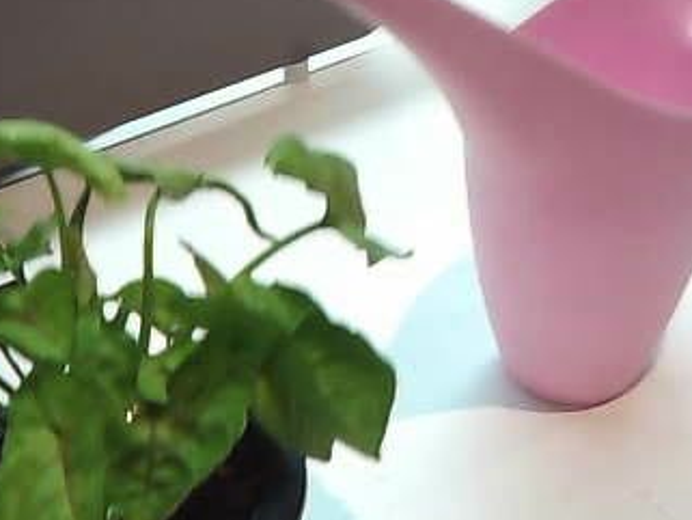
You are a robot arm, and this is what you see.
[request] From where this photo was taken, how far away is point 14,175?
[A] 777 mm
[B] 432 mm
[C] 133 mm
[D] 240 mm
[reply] A
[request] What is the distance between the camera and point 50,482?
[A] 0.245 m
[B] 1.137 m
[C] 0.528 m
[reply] A
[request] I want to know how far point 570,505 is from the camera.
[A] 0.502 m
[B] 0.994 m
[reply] A
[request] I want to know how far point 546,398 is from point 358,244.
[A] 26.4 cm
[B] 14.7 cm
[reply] A
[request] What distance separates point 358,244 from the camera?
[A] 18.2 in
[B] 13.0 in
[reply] B
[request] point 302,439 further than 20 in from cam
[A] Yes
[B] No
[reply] B
